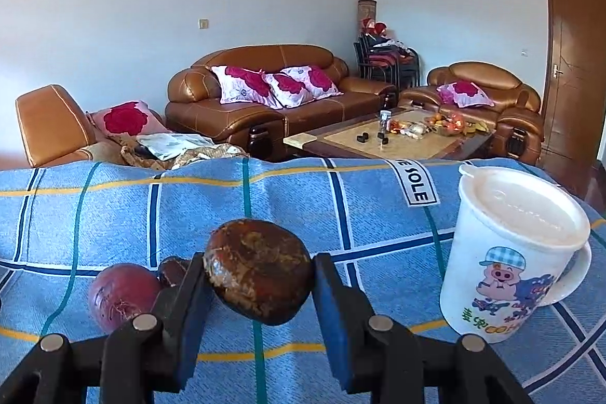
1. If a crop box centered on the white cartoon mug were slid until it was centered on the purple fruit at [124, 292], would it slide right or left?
Left
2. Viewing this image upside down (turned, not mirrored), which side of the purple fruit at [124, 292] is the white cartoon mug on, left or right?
Left
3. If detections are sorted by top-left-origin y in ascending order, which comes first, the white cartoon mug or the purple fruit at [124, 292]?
The white cartoon mug
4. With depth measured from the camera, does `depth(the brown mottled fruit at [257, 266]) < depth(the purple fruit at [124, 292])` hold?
Yes
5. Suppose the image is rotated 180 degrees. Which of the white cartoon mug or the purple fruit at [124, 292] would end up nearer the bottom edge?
The white cartoon mug
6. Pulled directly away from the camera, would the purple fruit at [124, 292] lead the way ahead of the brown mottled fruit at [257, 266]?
Yes
